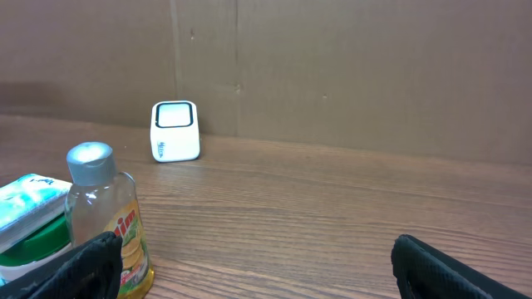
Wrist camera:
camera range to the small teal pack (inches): 9
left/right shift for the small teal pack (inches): 8 left
